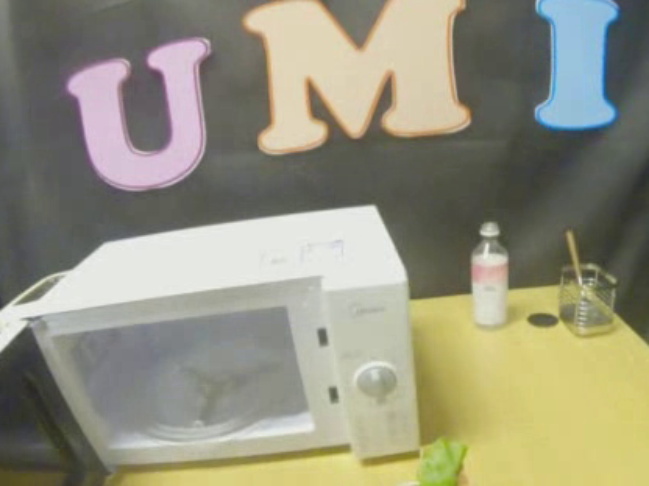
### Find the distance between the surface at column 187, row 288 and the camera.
0.485 m

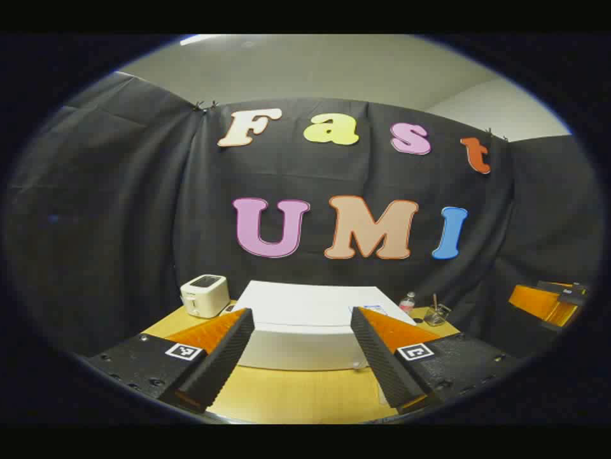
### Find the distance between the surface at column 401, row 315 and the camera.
0.441 m

